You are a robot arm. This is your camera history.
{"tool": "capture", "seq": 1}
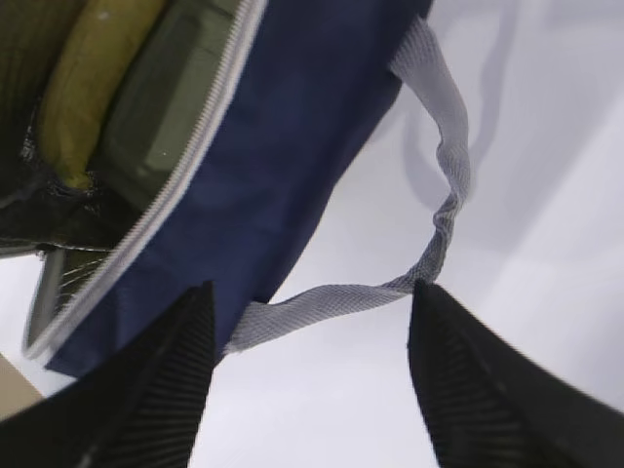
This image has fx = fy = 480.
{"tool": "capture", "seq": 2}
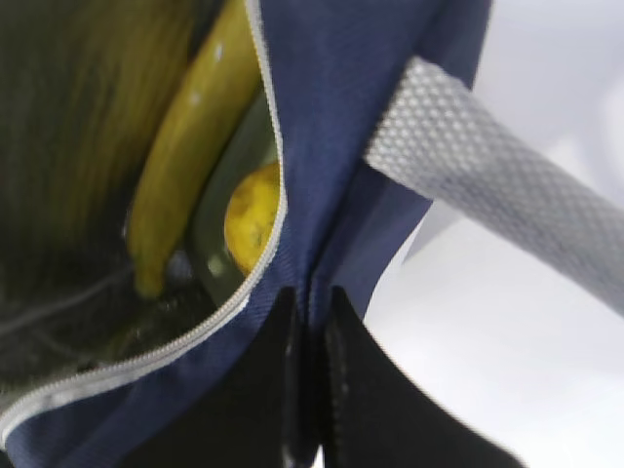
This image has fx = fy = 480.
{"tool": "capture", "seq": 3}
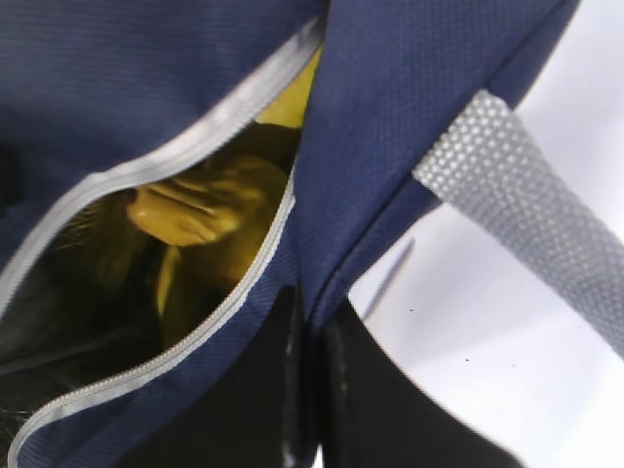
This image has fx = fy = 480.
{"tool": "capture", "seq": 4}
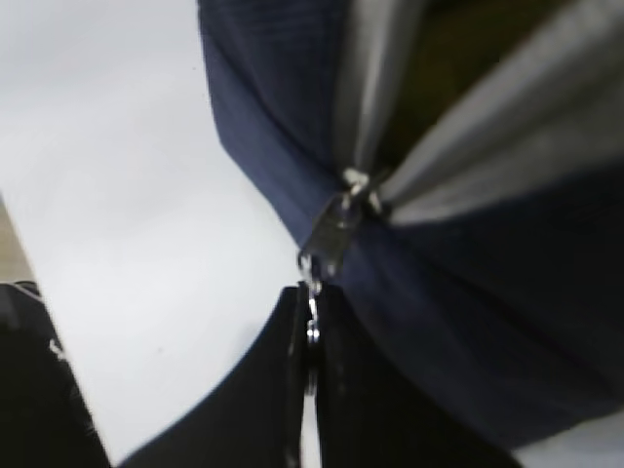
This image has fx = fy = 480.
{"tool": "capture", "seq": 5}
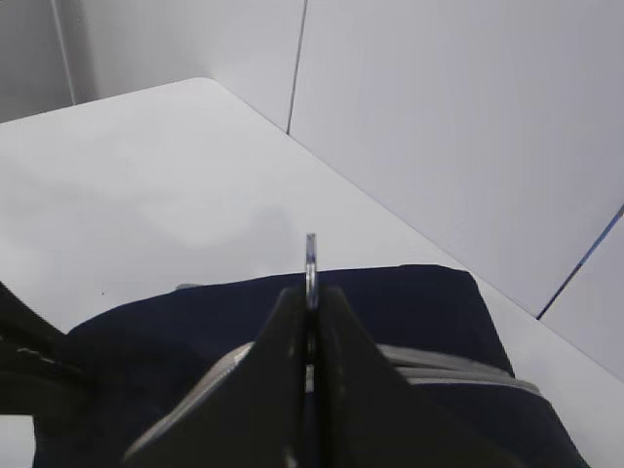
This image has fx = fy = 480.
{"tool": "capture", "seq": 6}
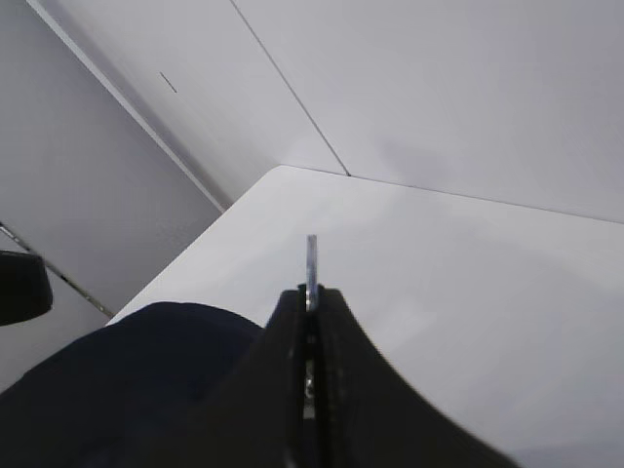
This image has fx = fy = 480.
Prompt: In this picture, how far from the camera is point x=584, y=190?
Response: 13.8 in

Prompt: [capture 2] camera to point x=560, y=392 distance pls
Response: 9.2 in

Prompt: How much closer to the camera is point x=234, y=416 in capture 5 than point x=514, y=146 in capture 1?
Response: 9.1 in

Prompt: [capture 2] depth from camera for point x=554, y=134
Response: 10.2 in

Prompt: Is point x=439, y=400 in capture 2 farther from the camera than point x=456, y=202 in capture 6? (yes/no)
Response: No

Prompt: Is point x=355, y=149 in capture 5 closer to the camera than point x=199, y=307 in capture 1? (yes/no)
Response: No

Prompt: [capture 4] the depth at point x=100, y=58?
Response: 8.4 in

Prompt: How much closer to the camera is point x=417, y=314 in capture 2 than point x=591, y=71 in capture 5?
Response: 4.2 in

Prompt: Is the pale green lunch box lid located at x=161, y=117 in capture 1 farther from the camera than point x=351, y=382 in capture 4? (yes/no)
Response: Yes

